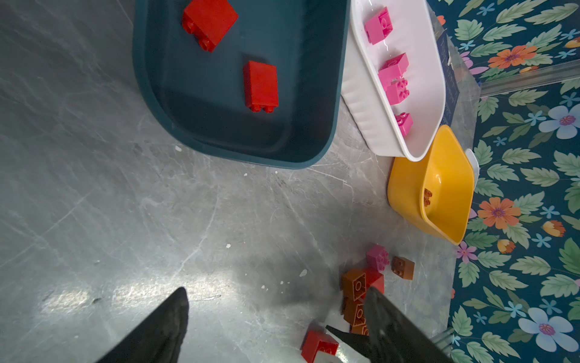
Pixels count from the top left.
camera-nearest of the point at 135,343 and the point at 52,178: The point at 135,343.
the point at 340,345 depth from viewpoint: 32.6cm.
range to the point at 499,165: 61.9cm.
